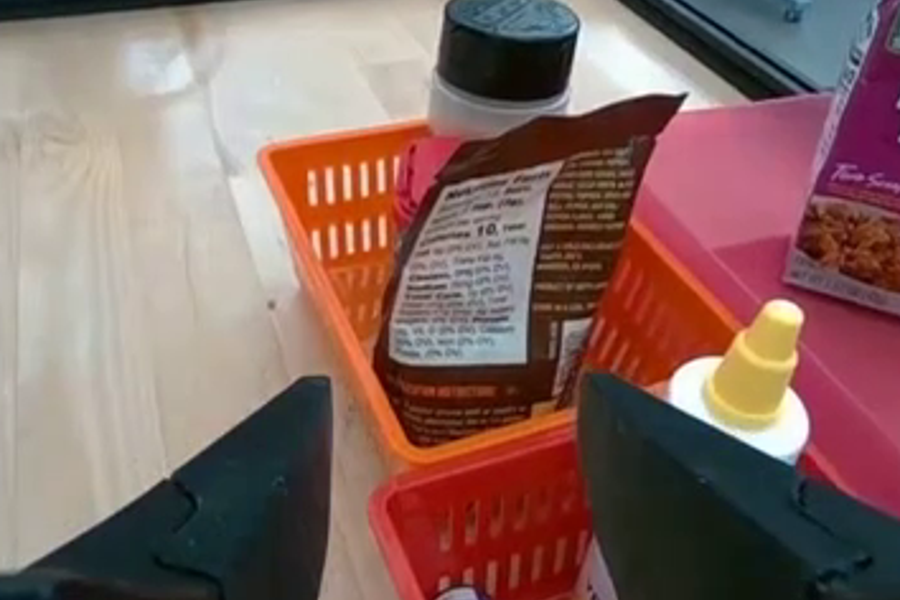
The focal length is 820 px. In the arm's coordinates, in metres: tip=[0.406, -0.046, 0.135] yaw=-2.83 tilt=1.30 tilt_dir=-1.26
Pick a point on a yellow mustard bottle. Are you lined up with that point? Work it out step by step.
Yellow mustard bottle: at (733, 392)
Where the gripper would land if lowered vertically: below the picture
Error right in the picture ≈ 0.058 m
Error up in the picture ≈ 0.035 m
Picture right, in the arm's axes = (cos(yaw), sin(yaw)) = (cos(-2.83), sin(-2.83)) = (-0.952, -0.307)
Picture up, in the arm's axes = (-sin(yaw), cos(yaw)) = (0.307, -0.952)
Move = error right · picture right + error up · picture up = 0.058 · (-0.952, -0.307) + 0.035 · (0.307, -0.952) = (-0.044, -0.051) m
Goal = tip + move = (0.406, -0.046) + (-0.044, -0.051) = (0.362, -0.097) m
Distance to move = √((-0.044)² + (-0.051)²) = 0.067 m
Lined up (within 0.02 m)? 0.067 ≥ 0.02, so no
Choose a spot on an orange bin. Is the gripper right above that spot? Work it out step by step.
Orange bin: at (664, 324)
Where the gripper would land if lowered vertically: below the picture
Error right in the picture ≈ 0.083 m
Error up in the picture ≈ 0.121 m
Picture right, in the arm's axes = (cos(yaw), sin(yaw)) = (cos(-2.83), sin(-2.83)) = (-0.952, -0.307)
Picture up, in the arm's axes = (-sin(yaw), cos(yaw)) = (0.307, -0.952)
Move = error right · picture right + error up · picture up = 0.083 · (-0.952, -0.307) + 0.121 · (0.307, -0.952) = (-0.042, -0.141) m
Goal = tip + move = (0.406, -0.046) + (-0.042, -0.141) = (0.364, -0.187) m
Distance to move = √((-0.042)² + (-0.141)²) = 0.147 m
Lined up (within 0.02 m)? 0.147 ≥ 0.02, so no
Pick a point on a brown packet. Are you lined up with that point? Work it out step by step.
Brown packet: at (512, 240)
Where the gripper would land if lowered vertically: below the picture
Error right in the picture ≈ 0.026 m
Error up in the picture ≈ 0.101 m
Picture right, in the arm's axes = (cos(yaw), sin(yaw)) = (cos(-2.83), sin(-2.83)) = (-0.952, -0.307)
Picture up, in the arm's axes = (-sin(yaw), cos(yaw)) = (0.307, -0.952)
Move = error right · picture right + error up · picture up = 0.026 · (-0.952, -0.307) + 0.101 · (0.307, -0.952) = (0.006, -0.104) m
Goal = tip + move = (0.406, -0.046) + (0.006, -0.104) = (0.412, -0.150) m
Distance to move = √(0.006² + (-0.104)²) = 0.104 m
Lined up (within 0.02 m)? 0.104 ≥ 0.02, so no
